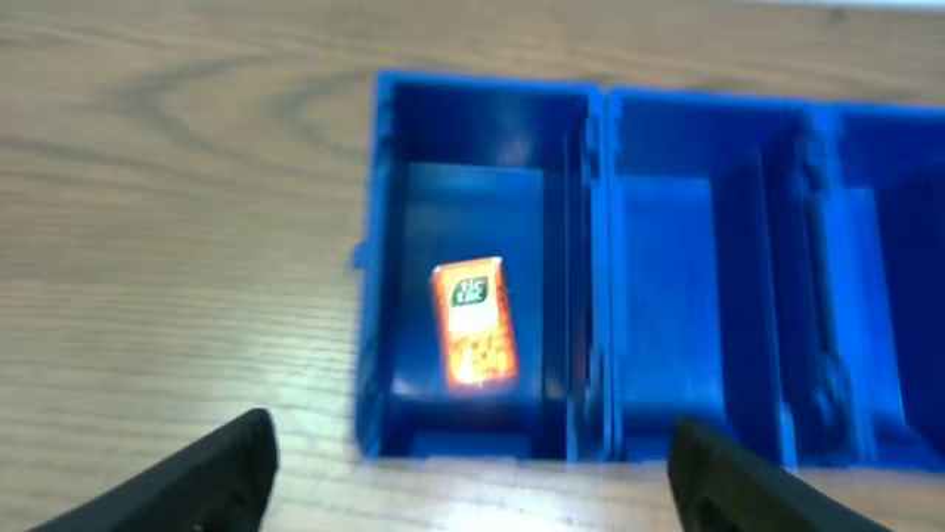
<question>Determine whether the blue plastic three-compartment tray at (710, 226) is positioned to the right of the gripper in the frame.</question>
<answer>Yes</answer>
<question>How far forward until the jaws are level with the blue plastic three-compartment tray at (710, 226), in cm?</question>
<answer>20.0</answer>
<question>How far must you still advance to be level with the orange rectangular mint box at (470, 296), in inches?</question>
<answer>6.0</answer>
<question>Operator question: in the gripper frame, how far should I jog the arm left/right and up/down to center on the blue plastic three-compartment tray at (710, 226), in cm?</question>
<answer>13.3 right; 2.9 down</answer>
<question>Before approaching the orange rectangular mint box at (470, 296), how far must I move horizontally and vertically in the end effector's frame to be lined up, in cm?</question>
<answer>0.6 left; 5.4 down</answer>
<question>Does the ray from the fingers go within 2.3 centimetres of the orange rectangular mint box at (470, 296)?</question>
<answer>No</answer>
